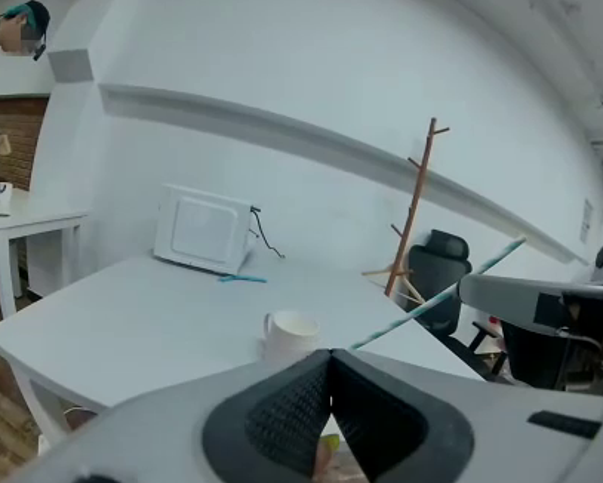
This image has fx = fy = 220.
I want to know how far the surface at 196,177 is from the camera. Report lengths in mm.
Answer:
1221 millimetres or so.
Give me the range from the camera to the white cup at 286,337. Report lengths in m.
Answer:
It's roughly 0.339 metres from the lens.
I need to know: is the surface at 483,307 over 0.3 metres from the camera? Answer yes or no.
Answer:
no
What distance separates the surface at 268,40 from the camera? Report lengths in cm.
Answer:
It's 100.0 centimetres away.
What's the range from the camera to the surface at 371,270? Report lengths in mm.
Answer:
The surface at 371,270 sits about 1410 millimetres away.
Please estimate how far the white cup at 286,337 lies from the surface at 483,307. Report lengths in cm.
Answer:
Best guess: 28.3 centimetres.
